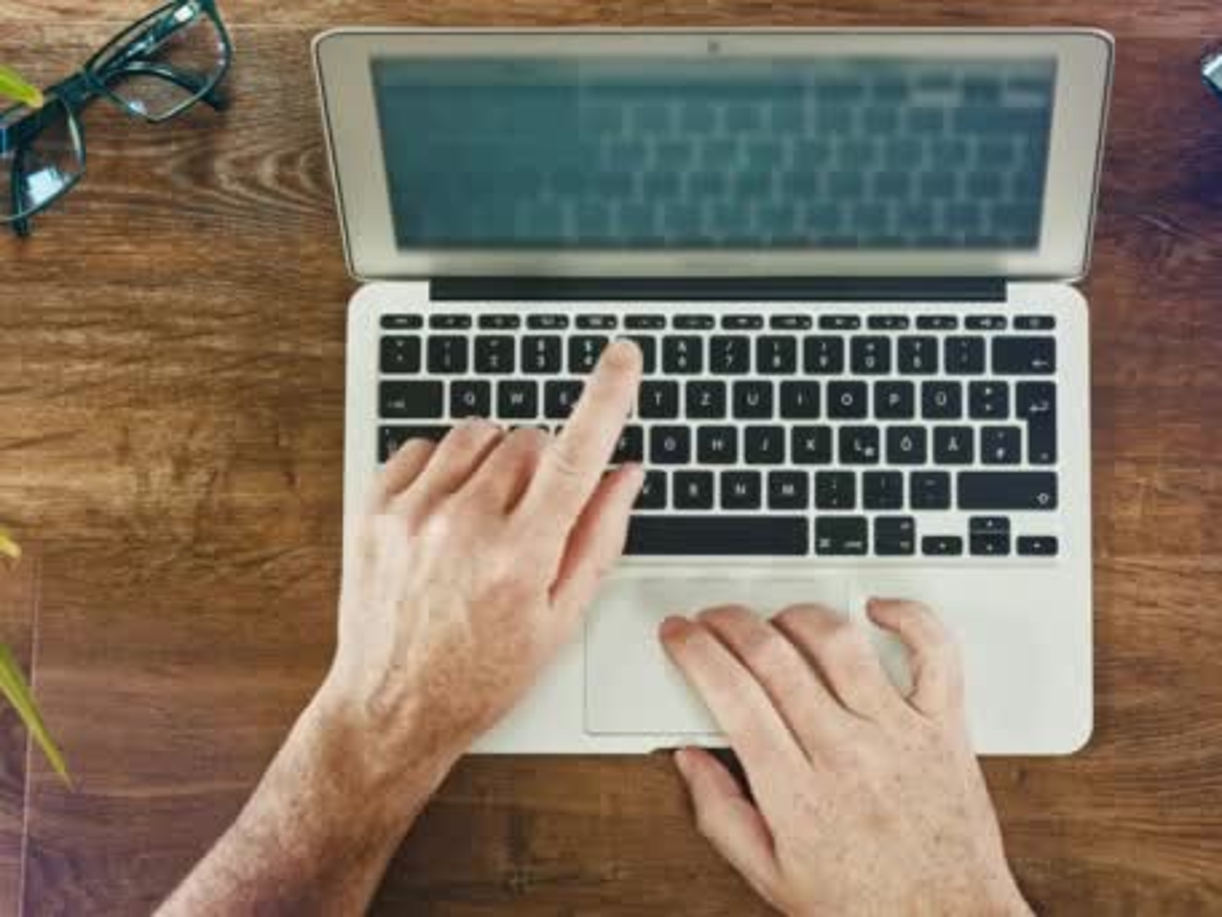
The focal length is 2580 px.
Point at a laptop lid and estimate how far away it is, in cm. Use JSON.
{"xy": [716, 154], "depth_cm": 101.7}
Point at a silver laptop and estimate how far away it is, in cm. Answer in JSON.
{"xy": [754, 325], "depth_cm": 103.3}
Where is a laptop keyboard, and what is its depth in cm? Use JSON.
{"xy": [770, 419], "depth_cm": 102.8}
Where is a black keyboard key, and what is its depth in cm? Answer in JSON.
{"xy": [719, 534], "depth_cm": 102.4}
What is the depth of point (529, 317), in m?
1.033
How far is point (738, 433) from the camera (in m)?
1.027
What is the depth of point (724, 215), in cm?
102.9
